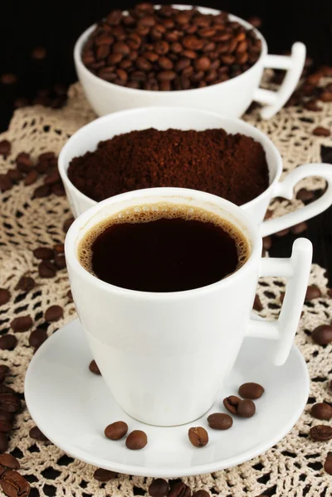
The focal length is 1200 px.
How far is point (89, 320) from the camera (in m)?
0.570
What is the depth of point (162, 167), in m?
0.714
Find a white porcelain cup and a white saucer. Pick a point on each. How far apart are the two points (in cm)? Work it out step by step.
White porcelain cup: at (179, 324), depth ≈ 54.7 cm
White saucer: at (167, 449), depth ≈ 57.9 cm
Offset in the image plane ≈ 6.3 cm
Depth offset = 57.9 − 54.7 = 3.2 cm
Straight-line distance = √(offset in the image plane² + depth offset²) = √(6.3² + 3.2²) = 7.1 cm
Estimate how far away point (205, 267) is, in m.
0.570
